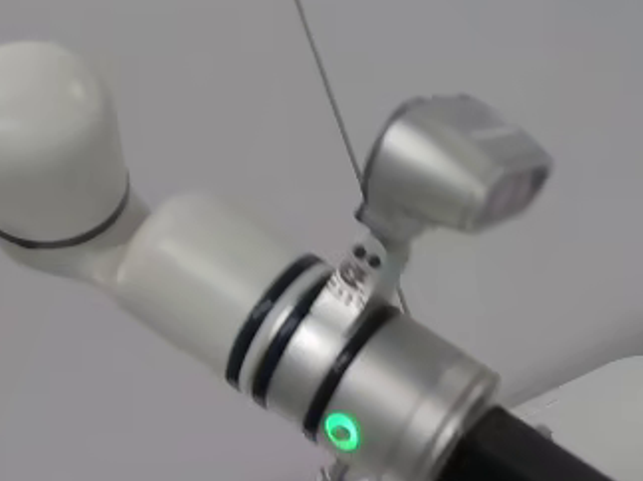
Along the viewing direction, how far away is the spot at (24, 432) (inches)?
About 33.6 in from the camera.
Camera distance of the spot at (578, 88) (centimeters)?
Roughly 92.4 cm.
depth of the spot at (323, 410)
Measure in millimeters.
453 mm from the camera.
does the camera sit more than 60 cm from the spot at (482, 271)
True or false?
True
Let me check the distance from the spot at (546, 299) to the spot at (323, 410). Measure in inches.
Around 20.6 in.
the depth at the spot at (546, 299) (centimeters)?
Roughly 94.4 cm from the viewpoint.
